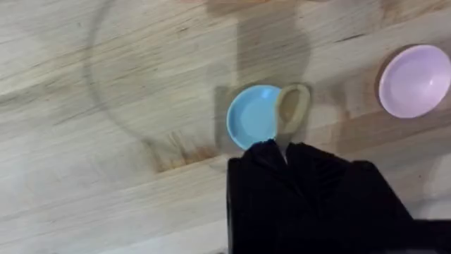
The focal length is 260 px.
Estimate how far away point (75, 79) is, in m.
0.271
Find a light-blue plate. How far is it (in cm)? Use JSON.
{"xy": [251, 113], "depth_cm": 28.9}
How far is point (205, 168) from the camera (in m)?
0.315
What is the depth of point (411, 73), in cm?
28.4
